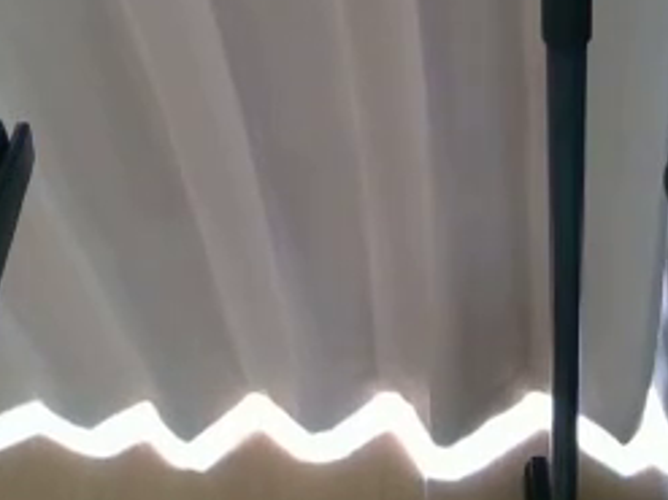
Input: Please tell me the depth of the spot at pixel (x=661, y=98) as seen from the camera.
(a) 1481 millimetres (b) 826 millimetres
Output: b
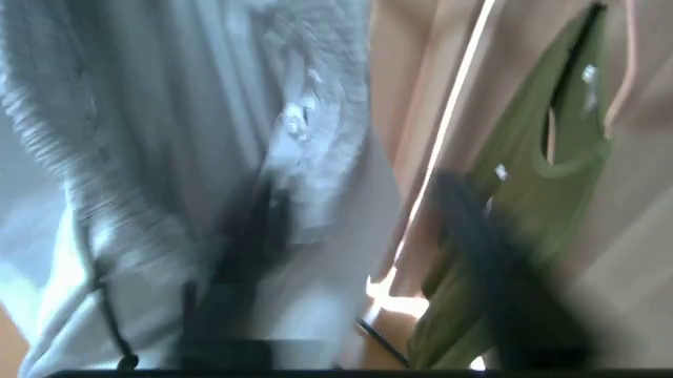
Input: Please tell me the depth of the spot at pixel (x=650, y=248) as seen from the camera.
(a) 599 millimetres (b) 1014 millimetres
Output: a
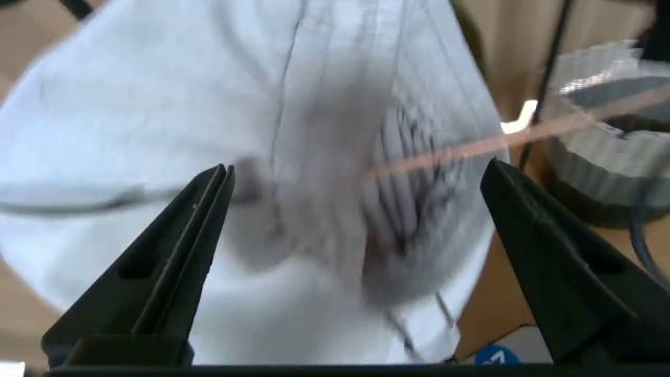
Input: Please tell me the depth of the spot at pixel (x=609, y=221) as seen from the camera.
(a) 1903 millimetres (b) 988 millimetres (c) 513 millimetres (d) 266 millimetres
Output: b
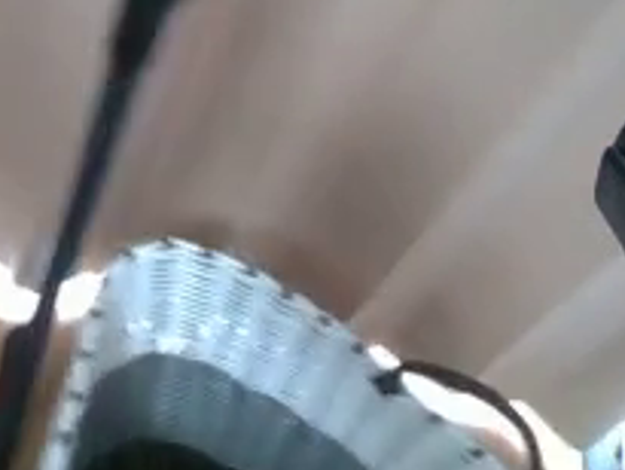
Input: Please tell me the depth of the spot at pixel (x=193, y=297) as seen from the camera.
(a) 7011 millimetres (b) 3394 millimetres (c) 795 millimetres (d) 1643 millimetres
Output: c
